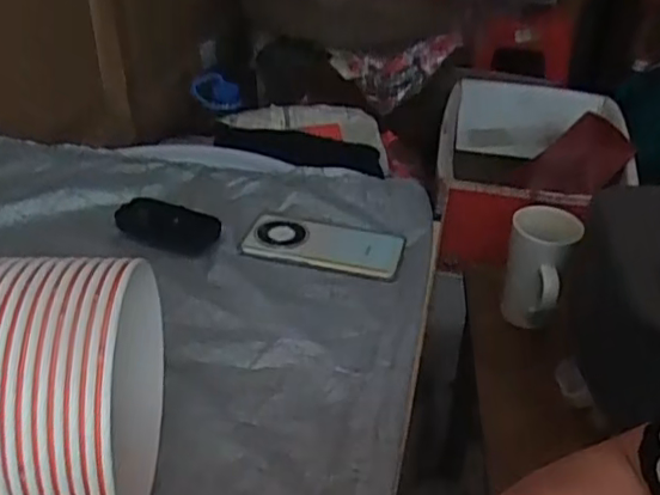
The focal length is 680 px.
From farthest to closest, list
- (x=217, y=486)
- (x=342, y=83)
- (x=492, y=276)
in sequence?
1. (x=342, y=83)
2. (x=492, y=276)
3. (x=217, y=486)

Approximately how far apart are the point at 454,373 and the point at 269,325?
2.421 feet

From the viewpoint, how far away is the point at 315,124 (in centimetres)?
128.2

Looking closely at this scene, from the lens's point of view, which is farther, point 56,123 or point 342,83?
point 342,83

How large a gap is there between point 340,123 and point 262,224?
63.5 centimetres

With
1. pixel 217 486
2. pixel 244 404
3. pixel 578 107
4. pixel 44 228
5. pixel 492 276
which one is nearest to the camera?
pixel 217 486

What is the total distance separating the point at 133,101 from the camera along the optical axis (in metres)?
1.253

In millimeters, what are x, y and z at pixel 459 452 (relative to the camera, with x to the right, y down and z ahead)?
(233, 369, 1222)

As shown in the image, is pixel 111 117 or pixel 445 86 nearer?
pixel 111 117

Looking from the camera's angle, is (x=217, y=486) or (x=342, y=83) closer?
(x=217, y=486)

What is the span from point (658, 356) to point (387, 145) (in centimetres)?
72.3

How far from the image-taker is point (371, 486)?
46.7cm

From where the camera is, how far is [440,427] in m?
1.248

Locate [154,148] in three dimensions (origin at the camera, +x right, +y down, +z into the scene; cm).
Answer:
(-22.9, -12.9, 88.8)

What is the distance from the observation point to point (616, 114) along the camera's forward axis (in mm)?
2156

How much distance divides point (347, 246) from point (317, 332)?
13.9 cm

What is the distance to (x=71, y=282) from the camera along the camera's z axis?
0.384m

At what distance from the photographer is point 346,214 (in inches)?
29.75

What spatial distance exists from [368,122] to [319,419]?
910mm

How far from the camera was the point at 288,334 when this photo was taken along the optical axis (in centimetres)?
59.6

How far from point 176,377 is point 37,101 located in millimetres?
942

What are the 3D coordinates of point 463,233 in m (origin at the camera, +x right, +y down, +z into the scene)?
(0.258, -0.027, 1.314)

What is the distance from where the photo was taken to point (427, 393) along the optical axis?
4.136 feet
